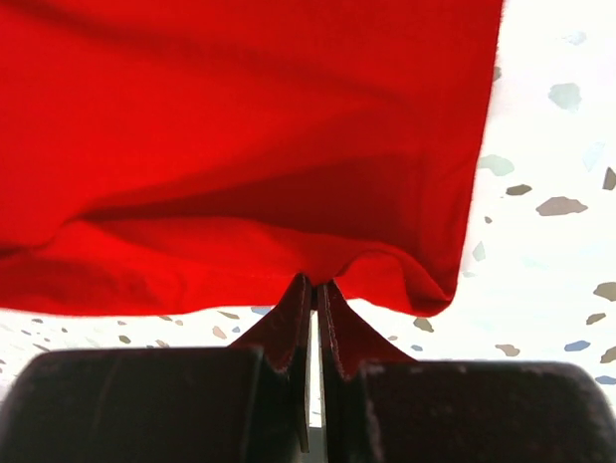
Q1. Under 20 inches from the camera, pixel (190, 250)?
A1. Yes

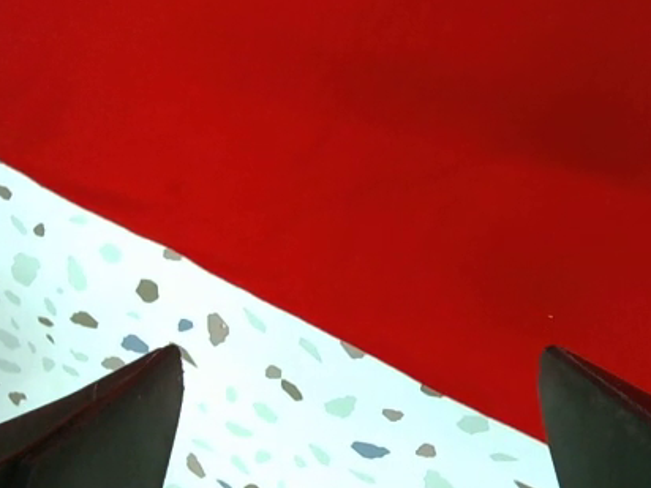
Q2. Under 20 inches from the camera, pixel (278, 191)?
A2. Yes

